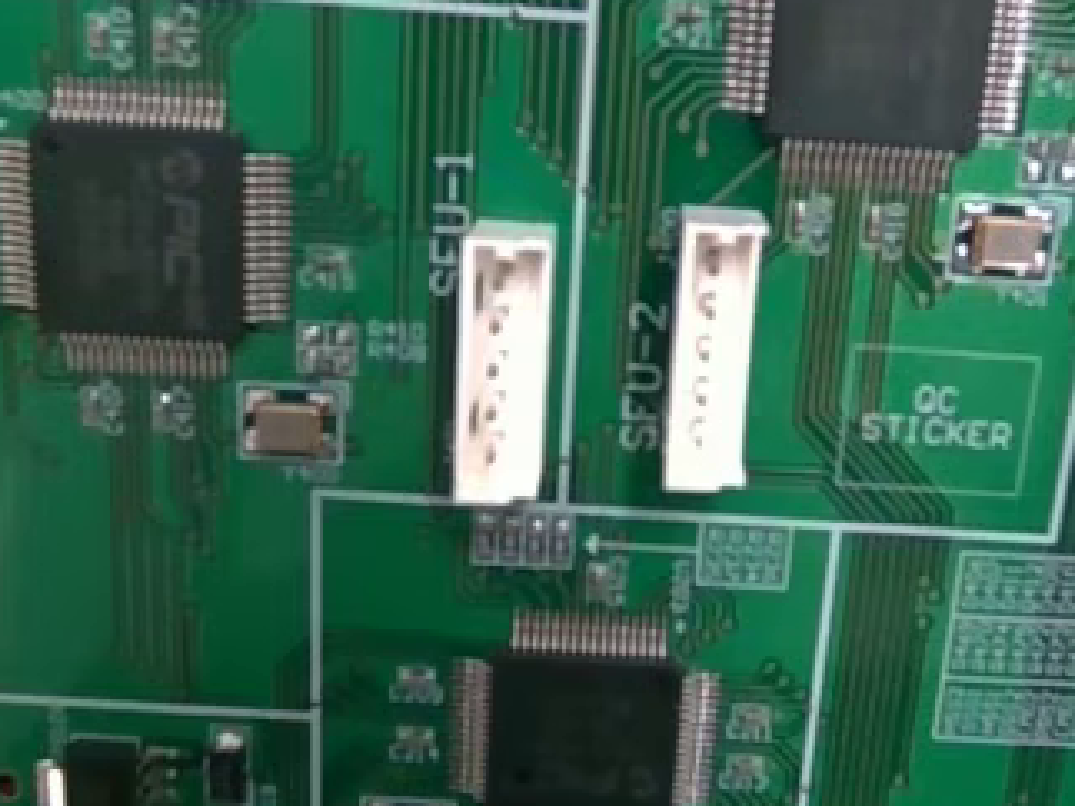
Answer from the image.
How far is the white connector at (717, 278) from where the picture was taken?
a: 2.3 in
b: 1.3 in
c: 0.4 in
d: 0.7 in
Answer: a
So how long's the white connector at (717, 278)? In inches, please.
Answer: 0.5 in
